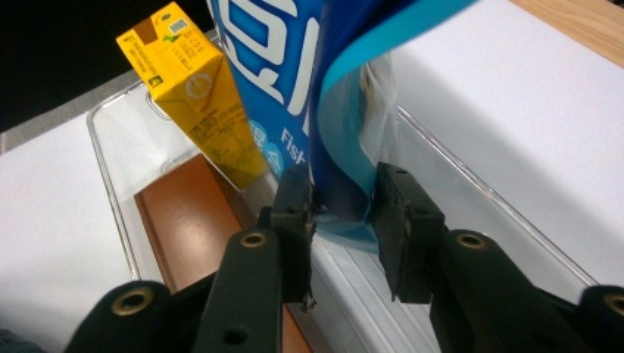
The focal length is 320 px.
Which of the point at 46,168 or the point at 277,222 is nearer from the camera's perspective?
the point at 277,222

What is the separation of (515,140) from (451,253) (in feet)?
0.654

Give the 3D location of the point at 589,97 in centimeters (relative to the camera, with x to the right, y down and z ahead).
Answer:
(20.0, -5.6, 22.9)

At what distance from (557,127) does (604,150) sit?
3.0 centimetres

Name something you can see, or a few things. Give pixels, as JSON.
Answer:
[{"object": "bag", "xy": [342, 147]}]

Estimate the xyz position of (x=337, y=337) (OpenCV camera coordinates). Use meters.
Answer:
(0.016, 0.096, 0.189)

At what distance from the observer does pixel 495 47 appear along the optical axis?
26.5 cm

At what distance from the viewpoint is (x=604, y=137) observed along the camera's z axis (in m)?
0.214

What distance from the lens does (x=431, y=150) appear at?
234mm

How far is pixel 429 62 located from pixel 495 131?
83 mm

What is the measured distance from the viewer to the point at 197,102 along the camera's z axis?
0.166 metres

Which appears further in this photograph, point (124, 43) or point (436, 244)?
point (124, 43)

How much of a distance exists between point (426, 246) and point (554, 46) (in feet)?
0.899

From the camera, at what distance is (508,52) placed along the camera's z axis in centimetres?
26.1

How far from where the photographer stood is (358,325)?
190 millimetres

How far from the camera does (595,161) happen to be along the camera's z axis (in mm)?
208

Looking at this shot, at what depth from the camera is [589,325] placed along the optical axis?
5.6 centimetres

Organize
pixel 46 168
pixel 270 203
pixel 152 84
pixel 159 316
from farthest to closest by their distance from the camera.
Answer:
pixel 46 168
pixel 270 203
pixel 152 84
pixel 159 316
